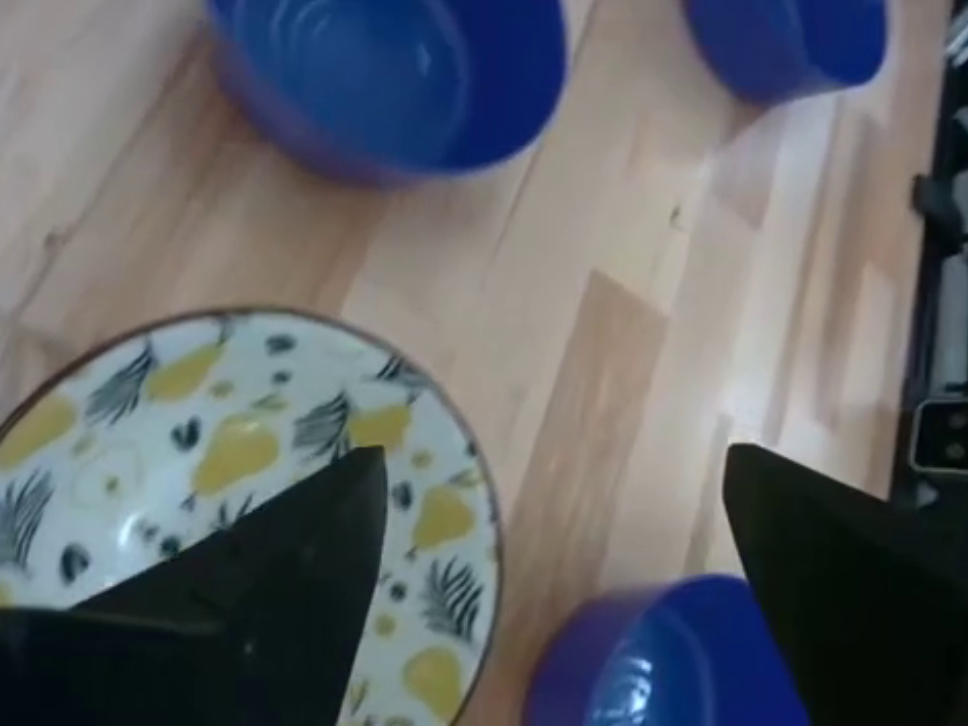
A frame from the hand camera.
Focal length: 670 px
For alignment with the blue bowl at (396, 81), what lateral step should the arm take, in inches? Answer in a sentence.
I need to move sideways to line up with the blue bowl at (396, 81), and the move is 2.0in to the left.

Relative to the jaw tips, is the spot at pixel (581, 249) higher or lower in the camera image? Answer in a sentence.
In the camera image, the spot at pixel (581, 249) appears higher than the jaw tips.

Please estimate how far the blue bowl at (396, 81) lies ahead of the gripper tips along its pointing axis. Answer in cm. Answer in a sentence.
The along-axis distance from the fingertips to the blue bowl at (396, 81) works out to 17.1cm.

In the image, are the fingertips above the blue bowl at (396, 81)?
No.

